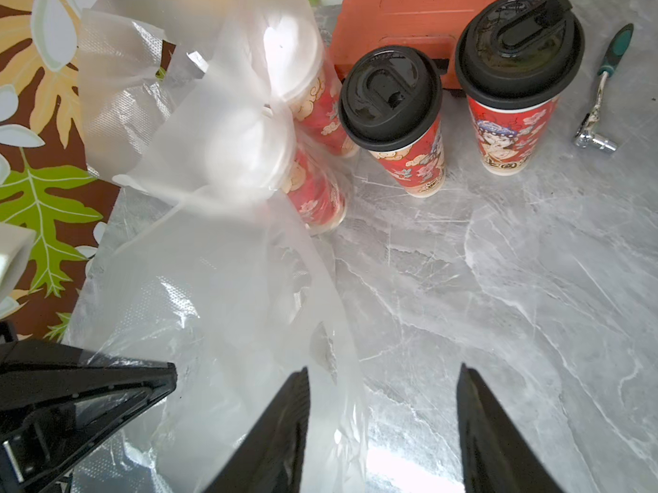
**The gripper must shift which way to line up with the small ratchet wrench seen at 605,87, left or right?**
Right.

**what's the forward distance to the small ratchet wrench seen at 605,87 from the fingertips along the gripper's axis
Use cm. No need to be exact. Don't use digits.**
Thirty-four centimetres.

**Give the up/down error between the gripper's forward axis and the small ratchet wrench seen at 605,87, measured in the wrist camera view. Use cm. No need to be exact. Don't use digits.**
Up by four centimetres.

